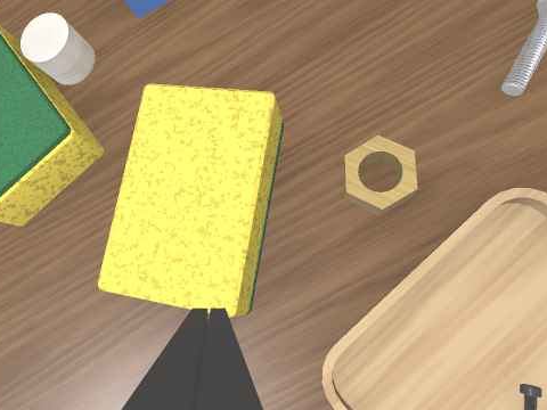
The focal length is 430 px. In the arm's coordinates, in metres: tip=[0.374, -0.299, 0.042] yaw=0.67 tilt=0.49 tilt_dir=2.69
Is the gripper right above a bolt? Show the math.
Bolt: at (538, 42)
Where the gripper would land: (283, 310)
Error right in the picture ≈ 0.127 m
Error up in the picture ≈ 0.125 m
Picture right, in the arm's axes = (cos(yaw), sin(yaw)) = (cos(0.67), sin(0.67)) = (0.784, 0.621)
Picture up, in the arm's axes = (-sin(yaw), cos(yaw)) = (-0.621, 0.784)
Move = error right * picture right + error up * picture up = 0.127 * (0.784, 0.621) + 0.125 * (-0.621, 0.784) = (0.022, 0.177) m
New position = tip + move = (0.374, -0.299) + (0.022, 0.177) = (0.396, -0.122) m
Distance to move = sqrt(0.022^2 + 0.177^2) = 0.178 m
Lined up (within 0.02 m)? 0.178 >= 0.02, so no
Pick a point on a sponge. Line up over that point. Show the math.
Sponge: at (195, 198)
Where the gripper would land: (283, 310)
Error right in the picture ≈ -0.035 m
Error up in the picture ≈ 0.052 m
Picture right, in the arm's axes = (cos(yaw), sin(yaw)) = (cos(0.67), sin(0.67)) = (0.784, 0.621)
Picture up, in the arm's axes = (-sin(yaw), cos(yaw)) = (-0.621, 0.784)
Move = error right * picture right + error up * picture up = -0.035 * (0.784, 0.621) + 0.052 * (-0.621, 0.784) = (-0.060, 0.019) m
New position = tip + move = (0.374, -0.299) + (-0.060, 0.019) = (0.314, -0.280) m
Distance to move = sqrt((-0.060)^2 + 0.019^2) = 0.063 m
Lined up already (within 0.02 m)? 0.063 >= 0.02, so no
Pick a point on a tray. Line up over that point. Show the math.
Tray: at (484, 318)
Where the gripper would land: (283, 310)
Error right in the picture ≈ 0.092 m
Error up in the picture ≈ -0.003 m
Picture right, in the arm's axes = (cos(yaw), sin(yaw)) = (cos(0.67), sin(0.67)) = (0.784, 0.621)
Picture up, in the arm's axes = (-sin(yaw), cos(yaw)) = (-0.621, 0.784)
Move = error right * picture right + error up * picture up = 0.092 * (0.784, 0.621) + (-0.003) * (-0.621, 0.784) = (0.074, 0.055) m
New position = tip + move = (0.374, -0.299) + (0.074, 0.055) = (0.448, -0.244) m
Distance to move = sqrt(0.074^2 + 0.055^2) = 0.092 m
Lined up already (within 0.02 m)? 0.092 >= 0.02, so no
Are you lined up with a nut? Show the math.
Nut: at (389, 157)
Where the gripper would land: (283, 310)
Error right in the picture ≈ 0.056 m
Error up in the picture ≈ 0.073 m
Picture right, in the arm's axes = (cos(yaw), sin(yaw)) = (cos(0.67), sin(0.67)) = (0.784, 0.621)
Picture up, in the arm's axes = (-sin(yaw), cos(yaw)) = (-0.621, 0.784)
Move = error right * picture right + error up * picture up = 0.056 * (0.784, 0.621) + 0.073 * (-0.621, 0.784) = (-0.001, 0.092) m
New position = tip + move = (0.374, -0.299) + (-0.001, 0.092) = (0.373, -0.207) m
Distance to move = sqrt((-0.001)^2 + 0.092^2) = 0.092 m
Lined up (within 0.02 m)? 0.092 >= 0.02, so no
